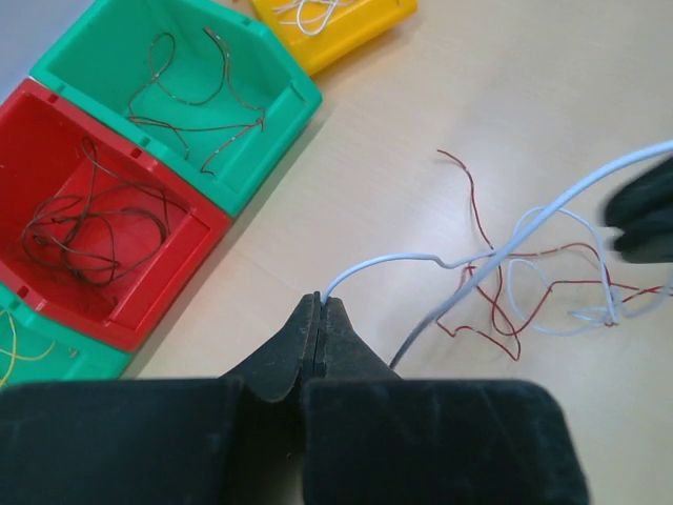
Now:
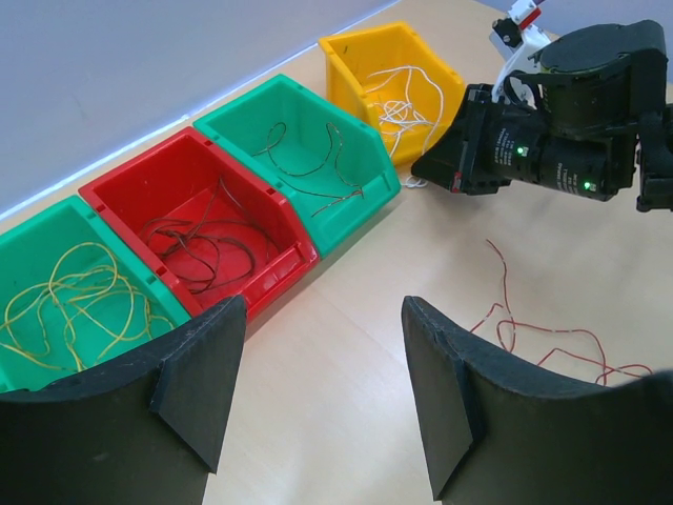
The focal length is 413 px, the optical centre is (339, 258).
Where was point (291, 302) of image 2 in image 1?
[214, 273]
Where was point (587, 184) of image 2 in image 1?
moved
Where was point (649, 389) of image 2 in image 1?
on the gripper
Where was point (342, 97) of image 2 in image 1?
out of view
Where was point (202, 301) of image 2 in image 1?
[116, 290]
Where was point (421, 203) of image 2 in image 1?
[356, 108]
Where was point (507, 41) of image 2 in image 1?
moved
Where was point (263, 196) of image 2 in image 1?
[129, 161]
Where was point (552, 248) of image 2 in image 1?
[534, 137]
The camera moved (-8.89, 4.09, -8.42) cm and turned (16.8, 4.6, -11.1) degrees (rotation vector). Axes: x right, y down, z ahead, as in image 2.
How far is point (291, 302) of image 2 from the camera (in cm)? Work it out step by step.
Same point in image 1: (214, 273)
Lens distortion: small
With the camera's turn undone = (214, 273) rotated by (-16.8, -4.6, 11.1) degrees = (157, 370)
Shift in x = 157 - 291 = -134 px
Pixels from centre = 157 - 339 = -182 px
Depth = (focal length × move right - pixels from centre × move ahead) / shift = (413 × (-8.89) - (-182) × (-8.42)) / (-134) = (-3671.57 - 1532.44) / (-134) = -5204.01 / (-134) = 38.8 cm
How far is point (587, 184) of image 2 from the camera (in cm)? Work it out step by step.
Same point in image 1: it moved, so can't triangulate
Estimated depth ≈ 30.8 cm
